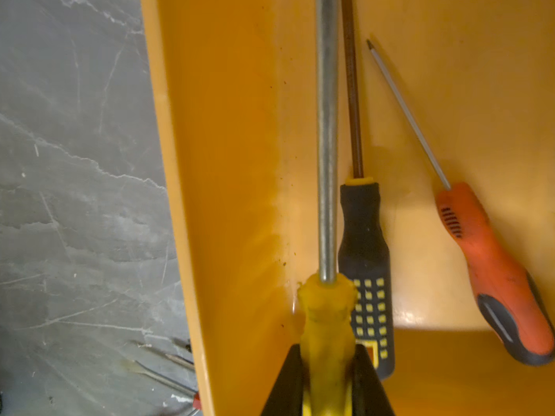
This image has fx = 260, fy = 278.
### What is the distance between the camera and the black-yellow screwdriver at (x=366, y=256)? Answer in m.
About 0.118 m.

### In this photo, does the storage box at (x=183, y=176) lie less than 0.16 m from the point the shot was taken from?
Yes.

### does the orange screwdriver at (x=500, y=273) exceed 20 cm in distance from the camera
No.

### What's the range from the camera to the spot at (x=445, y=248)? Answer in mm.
About 127 mm.

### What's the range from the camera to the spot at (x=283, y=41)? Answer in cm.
About 13.4 cm.

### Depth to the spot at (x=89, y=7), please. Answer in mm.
About 172 mm.

